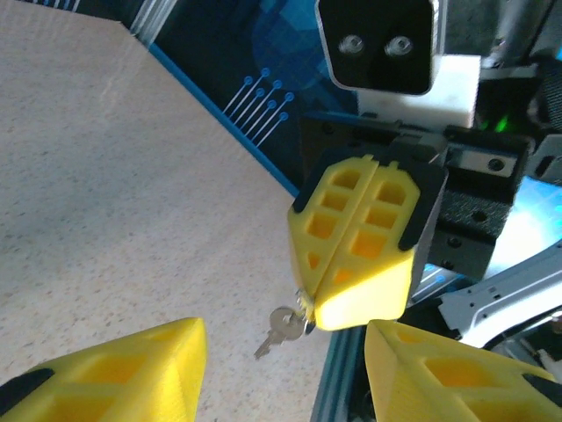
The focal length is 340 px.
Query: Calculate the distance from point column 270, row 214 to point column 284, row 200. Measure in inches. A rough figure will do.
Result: 3
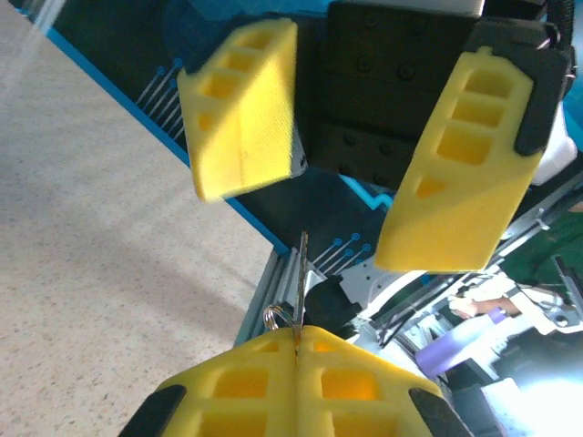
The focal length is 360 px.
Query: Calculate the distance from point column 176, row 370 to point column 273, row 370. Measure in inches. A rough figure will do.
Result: 15
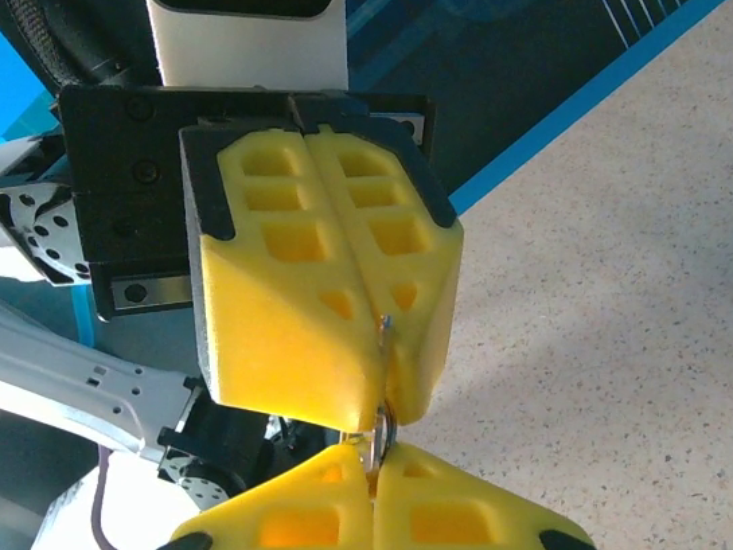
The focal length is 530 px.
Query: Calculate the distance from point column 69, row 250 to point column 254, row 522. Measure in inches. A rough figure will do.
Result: 8
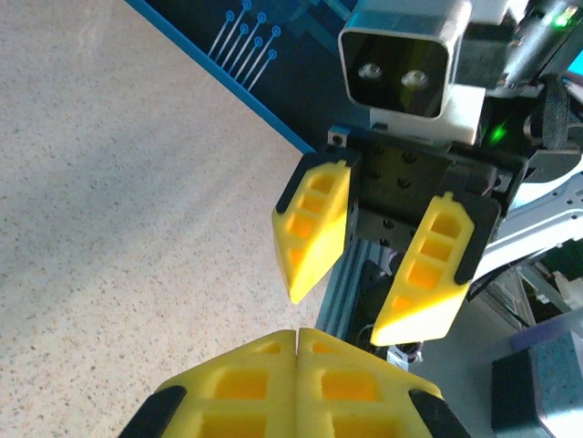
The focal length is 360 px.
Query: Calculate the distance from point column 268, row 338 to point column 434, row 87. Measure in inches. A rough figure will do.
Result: 4
